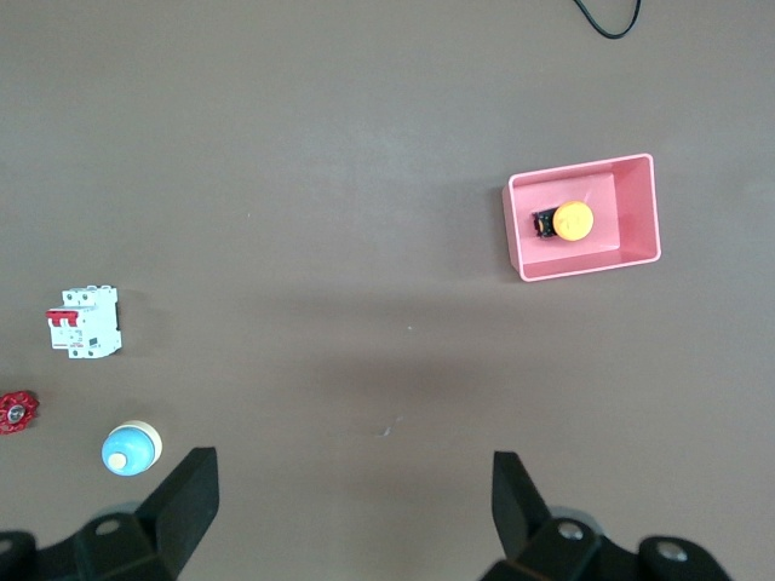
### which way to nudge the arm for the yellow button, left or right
The yellow button? right.

